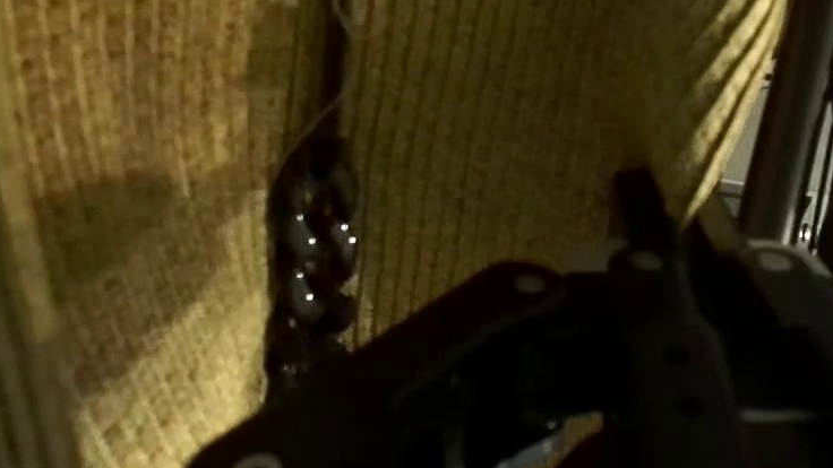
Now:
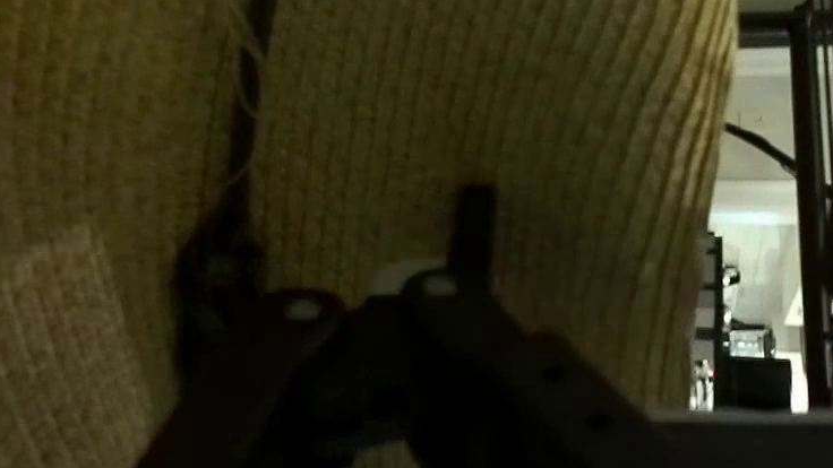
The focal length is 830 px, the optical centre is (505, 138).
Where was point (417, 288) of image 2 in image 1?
on the gripper
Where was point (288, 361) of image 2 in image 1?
on the gripper
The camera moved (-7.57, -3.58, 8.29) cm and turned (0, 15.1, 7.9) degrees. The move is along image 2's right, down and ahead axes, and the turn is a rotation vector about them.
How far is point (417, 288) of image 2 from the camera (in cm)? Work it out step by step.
Same point in image 1: it moves with the camera, so can't triangulate
Depth by eye: about 11.9 cm
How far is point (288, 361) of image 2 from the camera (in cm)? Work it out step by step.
Same point in image 1: it moves with the camera, so can't triangulate
Depth by eye: about 10.2 cm
